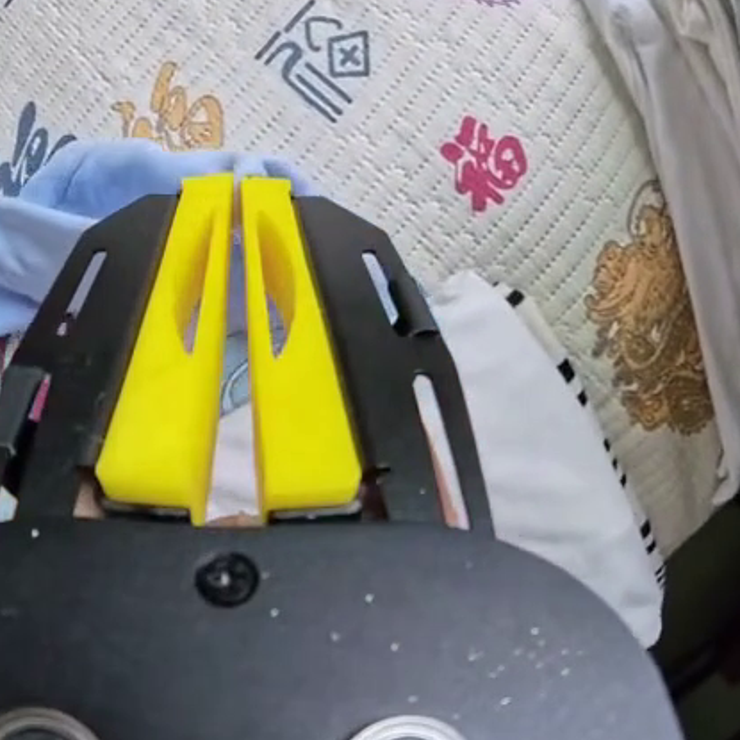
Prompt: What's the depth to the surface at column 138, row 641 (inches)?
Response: 1.9 in

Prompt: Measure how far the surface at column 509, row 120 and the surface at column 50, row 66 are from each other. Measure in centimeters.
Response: 27.9 cm

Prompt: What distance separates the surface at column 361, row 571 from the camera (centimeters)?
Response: 5.7 cm

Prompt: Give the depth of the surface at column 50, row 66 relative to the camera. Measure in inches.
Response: 8.7 in

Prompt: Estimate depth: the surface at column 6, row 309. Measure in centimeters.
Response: 25.1 cm

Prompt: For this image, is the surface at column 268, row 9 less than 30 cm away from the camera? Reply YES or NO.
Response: YES

